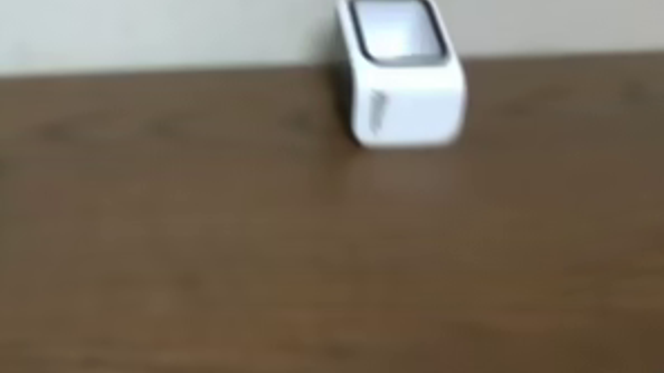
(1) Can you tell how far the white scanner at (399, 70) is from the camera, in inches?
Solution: 21 inches
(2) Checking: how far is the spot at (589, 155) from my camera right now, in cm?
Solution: 60 centimeters
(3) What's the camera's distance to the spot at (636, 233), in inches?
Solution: 21 inches
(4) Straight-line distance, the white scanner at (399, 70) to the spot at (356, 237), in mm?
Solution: 139 millimeters
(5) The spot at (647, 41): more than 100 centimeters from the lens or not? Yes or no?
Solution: no
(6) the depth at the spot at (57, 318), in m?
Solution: 0.40 meters
